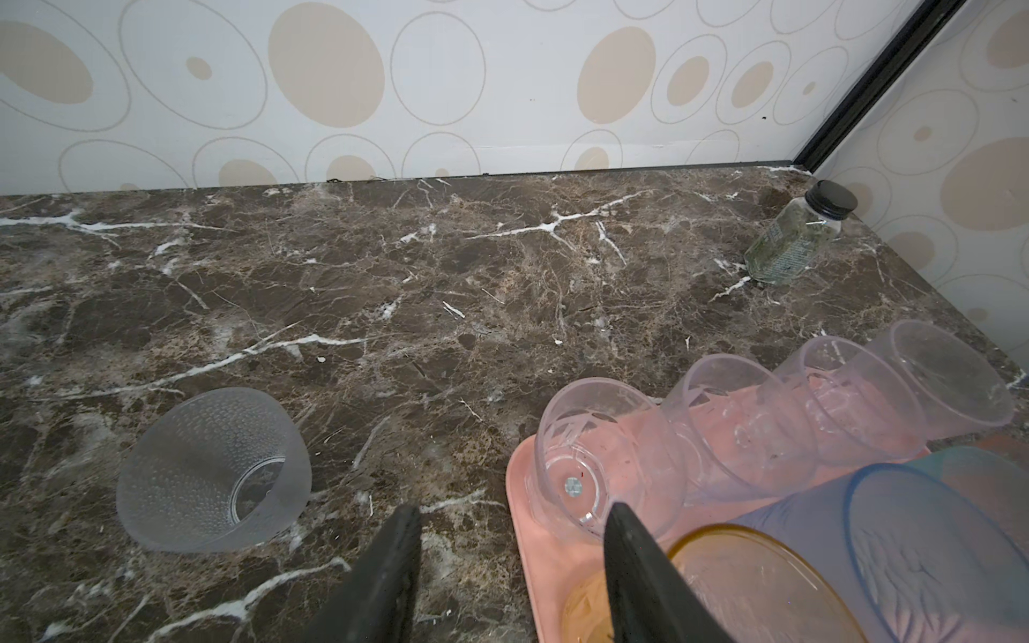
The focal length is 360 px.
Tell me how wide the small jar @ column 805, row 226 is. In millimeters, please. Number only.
53

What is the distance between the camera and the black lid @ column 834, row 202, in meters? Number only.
0.349

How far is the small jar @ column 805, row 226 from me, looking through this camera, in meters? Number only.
0.369

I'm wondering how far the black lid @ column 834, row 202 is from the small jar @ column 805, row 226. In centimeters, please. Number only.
2.9

